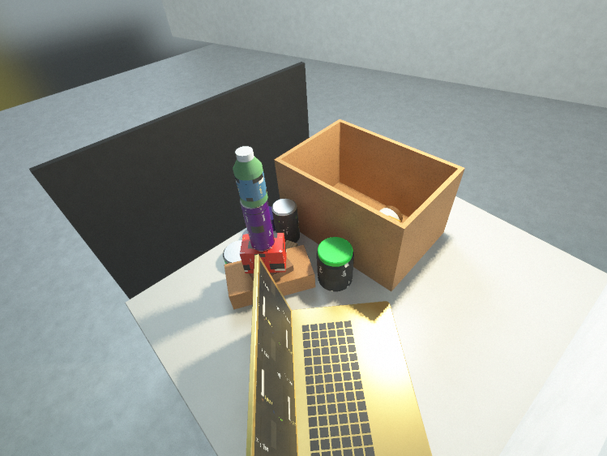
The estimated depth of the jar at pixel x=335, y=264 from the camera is 77.0 cm.
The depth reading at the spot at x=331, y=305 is 82.2 cm.
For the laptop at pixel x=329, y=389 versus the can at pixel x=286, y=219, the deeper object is the can.
